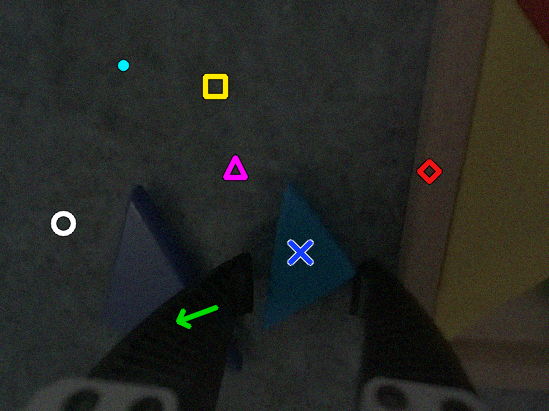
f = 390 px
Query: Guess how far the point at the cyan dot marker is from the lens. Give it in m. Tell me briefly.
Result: 0.123m, roughly.
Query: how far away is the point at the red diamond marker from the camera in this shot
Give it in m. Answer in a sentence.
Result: That's 0.111m.
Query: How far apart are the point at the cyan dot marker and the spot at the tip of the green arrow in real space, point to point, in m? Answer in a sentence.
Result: I get 0.081m.
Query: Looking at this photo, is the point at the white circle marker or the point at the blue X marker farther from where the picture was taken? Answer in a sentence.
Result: The point at the white circle marker is further away.
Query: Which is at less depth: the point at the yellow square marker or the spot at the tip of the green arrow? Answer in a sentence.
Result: The closer one is the spot at the tip of the green arrow.
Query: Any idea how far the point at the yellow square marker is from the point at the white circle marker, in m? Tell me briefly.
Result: Somewhere around 0.074m.
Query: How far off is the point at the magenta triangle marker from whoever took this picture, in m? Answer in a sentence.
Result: The point at the magenta triangle marker sits about 0.129m away.
